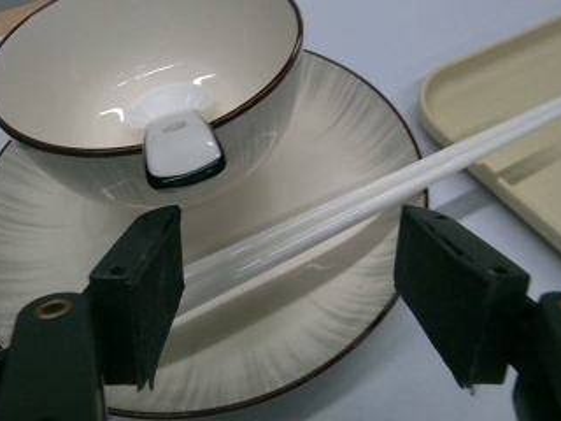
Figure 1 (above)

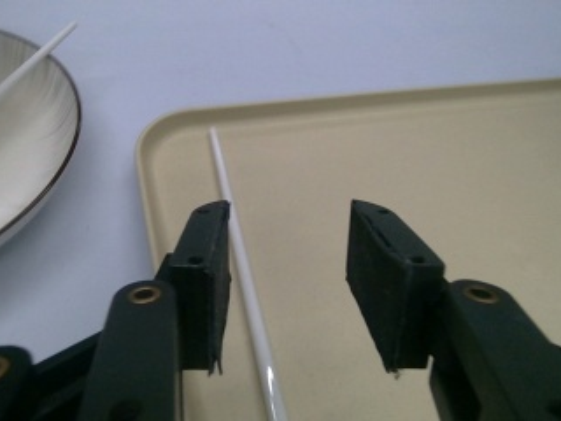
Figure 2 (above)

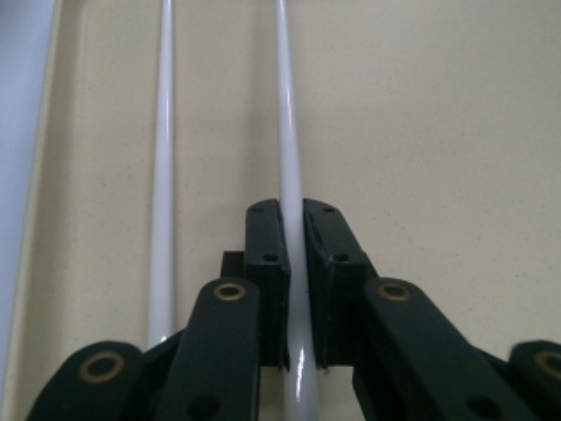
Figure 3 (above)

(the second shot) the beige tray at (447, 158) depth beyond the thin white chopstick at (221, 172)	0.046 meters.
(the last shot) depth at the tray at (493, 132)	0.156 meters.
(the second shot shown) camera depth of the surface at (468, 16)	0.403 meters.
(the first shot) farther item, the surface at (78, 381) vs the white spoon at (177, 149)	The white spoon at (177, 149).
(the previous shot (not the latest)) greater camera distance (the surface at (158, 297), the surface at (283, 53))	The surface at (283, 53).
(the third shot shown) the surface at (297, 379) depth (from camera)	0.077 meters.
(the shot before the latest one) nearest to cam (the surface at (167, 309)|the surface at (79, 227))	The surface at (167, 309).
